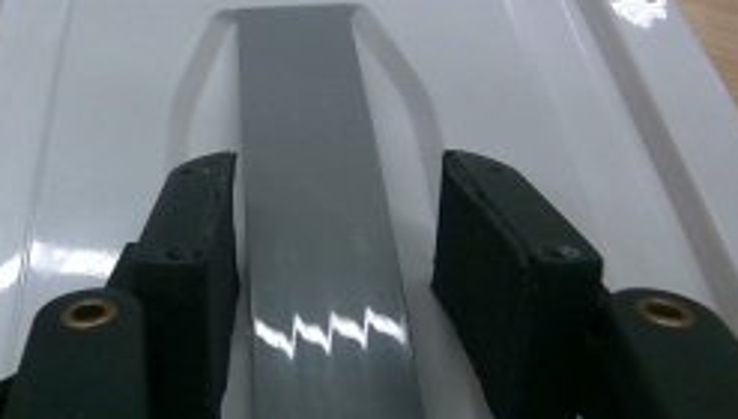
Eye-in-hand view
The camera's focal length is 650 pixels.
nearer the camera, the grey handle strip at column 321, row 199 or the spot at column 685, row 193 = grey handle strip at column 321, row 199
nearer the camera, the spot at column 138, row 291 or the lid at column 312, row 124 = spot at column 138, row 291
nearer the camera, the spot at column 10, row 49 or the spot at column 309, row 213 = spot at column 309, row 213
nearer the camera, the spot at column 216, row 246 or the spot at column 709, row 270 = spot at column 216, row 246
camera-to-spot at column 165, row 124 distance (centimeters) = 11.8
